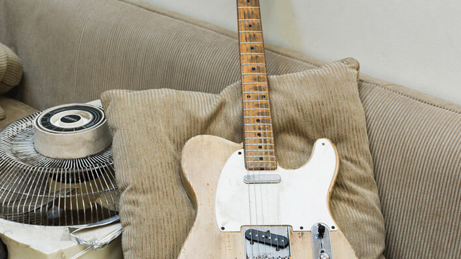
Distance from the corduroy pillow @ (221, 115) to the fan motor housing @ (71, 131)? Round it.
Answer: 0.3 m.
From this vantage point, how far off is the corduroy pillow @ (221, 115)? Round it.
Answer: 1.7 m.
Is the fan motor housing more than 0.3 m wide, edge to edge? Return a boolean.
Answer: False
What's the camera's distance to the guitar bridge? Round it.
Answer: 1.5 m.
